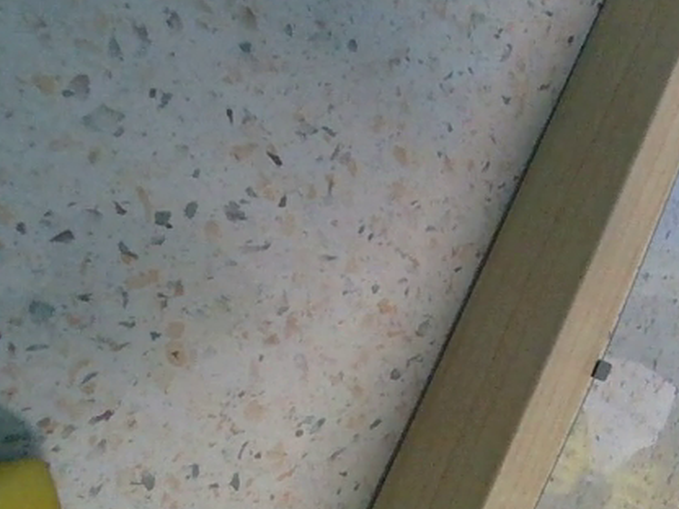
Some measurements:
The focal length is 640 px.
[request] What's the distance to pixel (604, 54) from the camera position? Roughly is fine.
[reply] about 15 centimetres
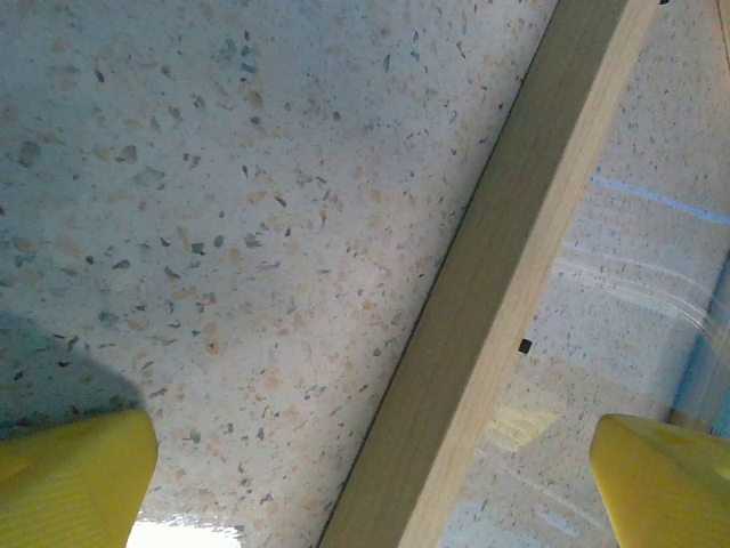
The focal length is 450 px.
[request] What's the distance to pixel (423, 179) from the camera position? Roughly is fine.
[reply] about 13 centimetres
